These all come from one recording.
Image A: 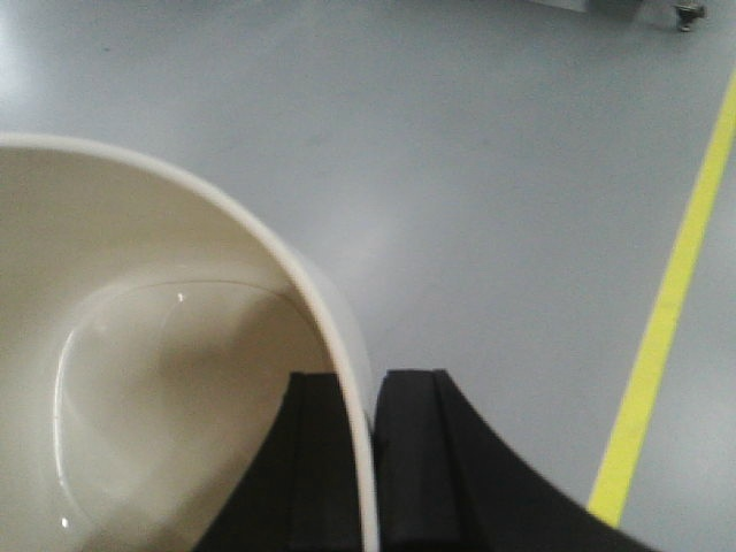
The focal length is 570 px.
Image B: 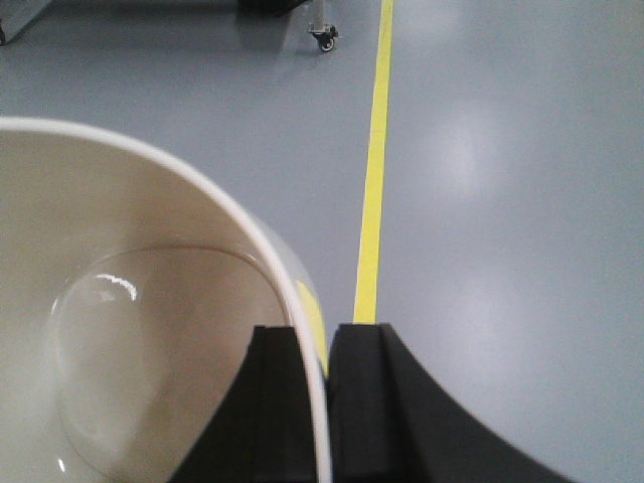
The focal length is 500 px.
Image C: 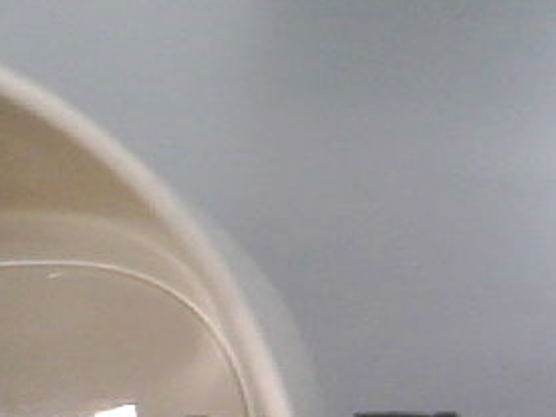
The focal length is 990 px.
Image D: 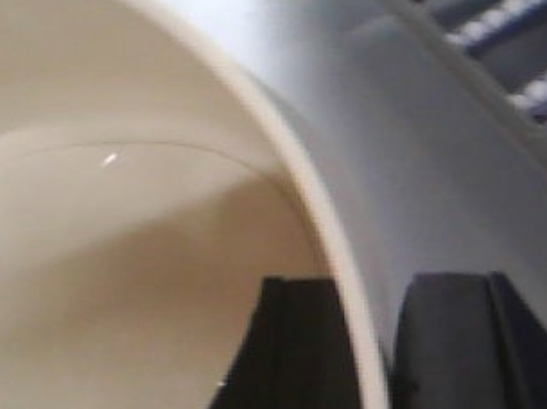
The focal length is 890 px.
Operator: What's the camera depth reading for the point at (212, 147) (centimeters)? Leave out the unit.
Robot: 17.0
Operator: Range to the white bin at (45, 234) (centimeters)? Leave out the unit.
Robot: 18.7
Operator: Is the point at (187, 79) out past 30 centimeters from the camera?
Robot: nope
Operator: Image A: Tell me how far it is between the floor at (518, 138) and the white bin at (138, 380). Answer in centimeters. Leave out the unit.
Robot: 163.6
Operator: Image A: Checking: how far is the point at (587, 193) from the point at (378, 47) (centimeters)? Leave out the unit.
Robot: 87.8
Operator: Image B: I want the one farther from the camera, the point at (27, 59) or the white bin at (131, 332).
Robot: point at (27, 59)
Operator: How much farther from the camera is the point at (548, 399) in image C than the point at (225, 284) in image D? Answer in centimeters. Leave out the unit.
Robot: 109.8
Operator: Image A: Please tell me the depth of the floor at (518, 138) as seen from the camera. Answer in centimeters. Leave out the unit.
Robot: 168.1
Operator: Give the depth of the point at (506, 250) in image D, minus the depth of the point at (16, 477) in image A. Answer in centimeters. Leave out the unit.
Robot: 97.8
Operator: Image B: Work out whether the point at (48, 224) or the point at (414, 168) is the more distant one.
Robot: point at (414, 168)
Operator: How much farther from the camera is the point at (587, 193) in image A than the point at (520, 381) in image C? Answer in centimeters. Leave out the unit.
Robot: 25.1
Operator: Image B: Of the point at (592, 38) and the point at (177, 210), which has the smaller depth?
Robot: point at (177, 210)
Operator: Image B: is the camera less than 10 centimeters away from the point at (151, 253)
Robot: nope
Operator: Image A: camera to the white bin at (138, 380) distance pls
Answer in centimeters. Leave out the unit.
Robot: 17.8
